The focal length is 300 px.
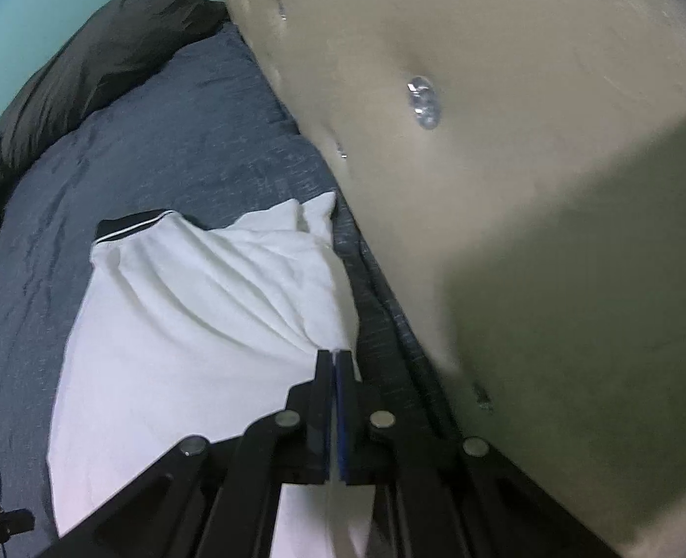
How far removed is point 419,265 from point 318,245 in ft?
0.201

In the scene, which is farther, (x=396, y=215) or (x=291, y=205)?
(x=291, y=205)

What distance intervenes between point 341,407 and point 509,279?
6.7 cm

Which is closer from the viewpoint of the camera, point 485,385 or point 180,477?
point 180,477

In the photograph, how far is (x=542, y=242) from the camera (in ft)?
0.211

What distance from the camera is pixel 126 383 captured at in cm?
14.6

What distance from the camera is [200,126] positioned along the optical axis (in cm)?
34.6

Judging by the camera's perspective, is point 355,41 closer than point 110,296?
Yes

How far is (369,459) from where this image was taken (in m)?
0.068

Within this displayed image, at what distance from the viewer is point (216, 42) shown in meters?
0.464

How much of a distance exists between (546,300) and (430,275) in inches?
2.90

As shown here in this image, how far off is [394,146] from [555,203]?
0.271 ft

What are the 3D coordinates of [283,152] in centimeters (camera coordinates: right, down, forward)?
(-5.9, -12.8, 27.8)

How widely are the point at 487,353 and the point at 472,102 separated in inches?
3.72

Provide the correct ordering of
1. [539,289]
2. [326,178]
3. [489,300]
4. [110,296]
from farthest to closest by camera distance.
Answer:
[326,178], [110,296], [489,300], [539,289]

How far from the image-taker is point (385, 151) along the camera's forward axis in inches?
5.21

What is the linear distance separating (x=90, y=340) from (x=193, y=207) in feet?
0.558

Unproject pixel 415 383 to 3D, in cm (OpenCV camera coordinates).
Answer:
(5.0, 7.0, 18.9)

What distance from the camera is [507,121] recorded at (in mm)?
58

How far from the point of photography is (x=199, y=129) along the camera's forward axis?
1.126ft

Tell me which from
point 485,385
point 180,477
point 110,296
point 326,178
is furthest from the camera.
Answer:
point 326,178

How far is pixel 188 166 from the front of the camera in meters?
0.310

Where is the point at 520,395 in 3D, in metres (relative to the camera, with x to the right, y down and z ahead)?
(0.070, 0.045, 0.095)
